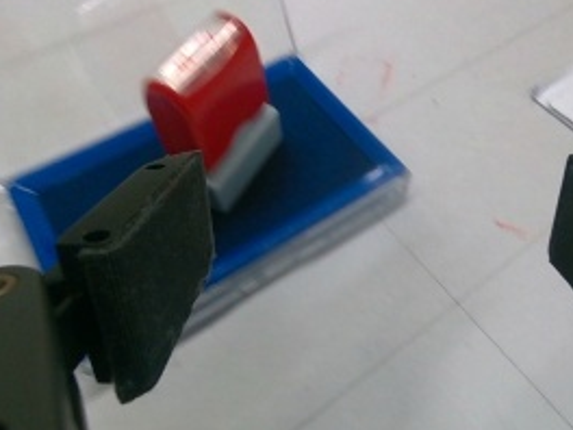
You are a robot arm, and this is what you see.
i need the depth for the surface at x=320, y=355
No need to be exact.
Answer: About 164 mm.
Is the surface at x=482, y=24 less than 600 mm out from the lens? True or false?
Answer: True.
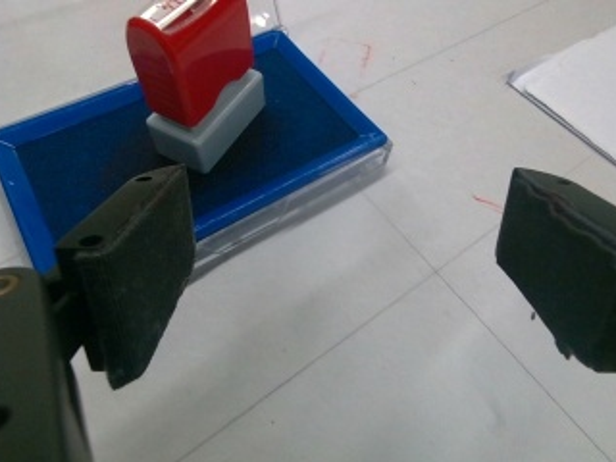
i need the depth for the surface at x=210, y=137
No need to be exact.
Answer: About 149 mm.
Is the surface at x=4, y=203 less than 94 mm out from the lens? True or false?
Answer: False.
